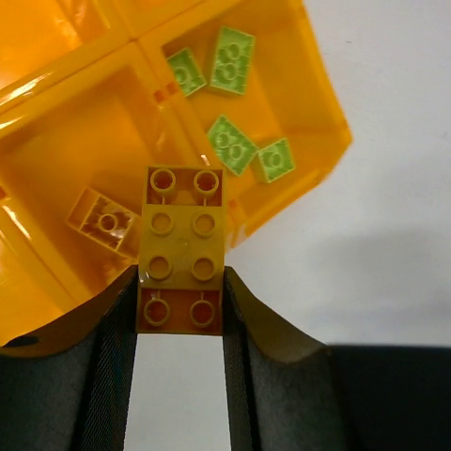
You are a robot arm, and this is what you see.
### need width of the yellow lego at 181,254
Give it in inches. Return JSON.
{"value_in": 1.2}

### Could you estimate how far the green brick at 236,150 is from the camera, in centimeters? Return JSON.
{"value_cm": 31.8}

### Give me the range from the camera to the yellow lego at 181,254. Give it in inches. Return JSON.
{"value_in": 5.2}

